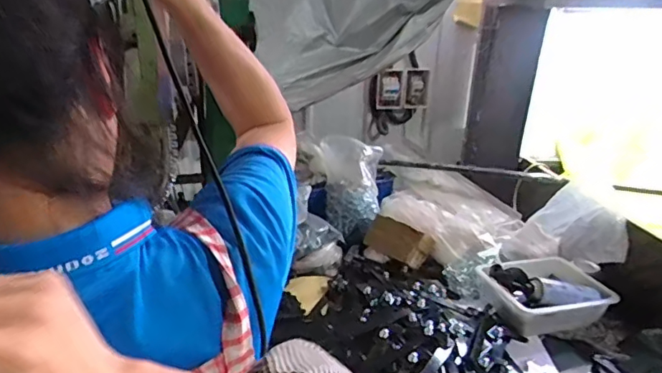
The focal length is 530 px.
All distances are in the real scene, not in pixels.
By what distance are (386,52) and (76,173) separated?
1.475 meters

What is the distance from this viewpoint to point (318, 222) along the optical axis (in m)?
1.340

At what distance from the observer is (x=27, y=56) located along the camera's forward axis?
315 mm

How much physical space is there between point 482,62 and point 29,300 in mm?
1715

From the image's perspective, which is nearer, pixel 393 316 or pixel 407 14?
pixel 393 316

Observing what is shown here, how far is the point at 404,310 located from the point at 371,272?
7.90 inches

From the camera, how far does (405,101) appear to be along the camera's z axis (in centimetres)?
190.8

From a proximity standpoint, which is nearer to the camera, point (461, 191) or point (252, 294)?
point (252, 294)

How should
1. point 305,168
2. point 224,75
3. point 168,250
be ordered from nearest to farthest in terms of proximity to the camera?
1. point 168,250
2. point 224,75
3. point 305,168

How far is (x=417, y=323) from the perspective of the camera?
101.7 cm

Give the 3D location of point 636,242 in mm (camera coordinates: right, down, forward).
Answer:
(683, 126, 1223)

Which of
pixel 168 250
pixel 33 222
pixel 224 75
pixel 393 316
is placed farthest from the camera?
pixel 393 316

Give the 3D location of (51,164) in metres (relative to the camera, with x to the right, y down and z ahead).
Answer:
(-0.185, -0.014, 0.339)

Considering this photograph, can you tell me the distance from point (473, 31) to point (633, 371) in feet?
3.803

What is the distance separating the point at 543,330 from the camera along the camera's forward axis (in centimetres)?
110.7

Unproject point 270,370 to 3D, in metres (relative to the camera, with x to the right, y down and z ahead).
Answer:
(-0.033, 0.098, 0.278)

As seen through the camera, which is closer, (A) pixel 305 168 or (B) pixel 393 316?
(B) pixel 393 316

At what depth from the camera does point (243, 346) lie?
1.358 ft

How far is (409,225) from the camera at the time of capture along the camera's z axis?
1373mm

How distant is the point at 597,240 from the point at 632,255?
82 millimetres

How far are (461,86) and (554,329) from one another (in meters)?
1.075

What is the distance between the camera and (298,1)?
1.696m

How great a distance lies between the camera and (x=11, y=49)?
1.010ft
